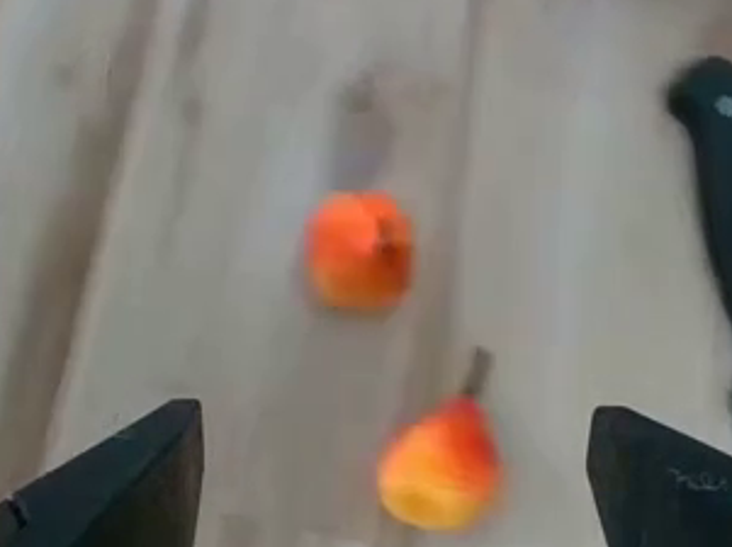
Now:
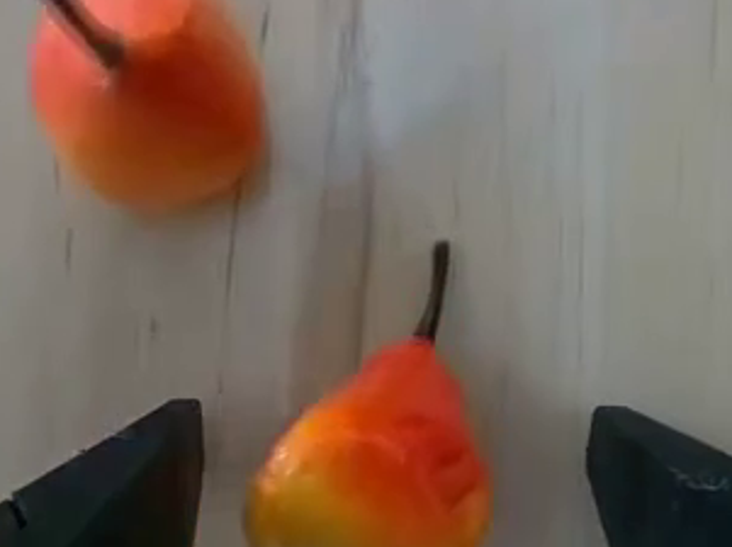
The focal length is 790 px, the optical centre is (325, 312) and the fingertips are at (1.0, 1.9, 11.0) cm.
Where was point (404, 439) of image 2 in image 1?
[459, 444]
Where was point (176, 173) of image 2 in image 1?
[369, 298]
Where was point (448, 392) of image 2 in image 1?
[482, 423]
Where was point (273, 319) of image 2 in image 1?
[392, 377]
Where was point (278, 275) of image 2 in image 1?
[397, 354]
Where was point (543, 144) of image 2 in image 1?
[535, 305]
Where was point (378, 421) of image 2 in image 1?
[447, 434]
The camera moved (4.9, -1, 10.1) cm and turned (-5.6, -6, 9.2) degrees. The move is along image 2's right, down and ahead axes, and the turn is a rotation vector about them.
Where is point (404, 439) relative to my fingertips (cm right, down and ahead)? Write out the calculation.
Same point in image 1: (459, 444)
Lens distortion: small
Without the rotation = (459, 444) rotated by (5.6, 6, -9.2) degrees = (558, 338)
Disparity in x = 558 − 404 = 154 px
Pixels from centre = 558 − 325 = 233 px
Depth = (focal length × move right − pixels from centre × move ahead) ÷ disparity = (790 × 4.9 − 233 × 10.1) ÷ 154 = (3871 − 2353.3) ÷ 154 = 1517.7 ÷ 154 = 9.9 cm
Right of the camera = (x − centre x) × depth ÷ focal length = (404 − 325) × 9.9 ÷ 790 = 1.0 cm
Down from the camera = (y − centre y) × depth ÷ focal length = (439 − 312) × 9.9 ÷ 790 = 1.6 cm
Offset = (right, down, depth) − fingertips = (1.0, 1.6, 9.9) − (1.0, 1.9, 11.0) = (0.0, -0.3, -1.1) cm
Between the fingers? yes
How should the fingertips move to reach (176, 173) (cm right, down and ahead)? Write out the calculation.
Same point in image 1: (369, 298)
Lens distortion: small
Without the rotation = (369, 298) rotated by (5.6, 6, -9.2) degrees = (444, 206)
Disparity in x = 444 − 176 = 268 px
Pixels from centre = 444 − 325 = 119 px
Depth = (focal length × move right − pixels from centre × move ahead) ÷ disparity = (790 × 4.9 − 119 × 10.1) ÷ 268 = (3871 − 1201.9) ÷ 268 = 2669.1 ÷ 268 = 10.0 cm
Right of the camera = (x − centre x) × depth ÷ focal length = (176 − 325) × 10.0 ÷ 790 = -1.9 cm
Down from the camera = (y − centre y) × depth ÷ focal length = (173 − 312) × 10.0 ÷ 790 = -1.8 cm
Offset = (right, down, depth) − fingertips = (-1.9, -1.8, 10.0) − (1.0, 1.9, 11.0) = (-2.9, -3.7, -1.0) cm
Between the fingers? no
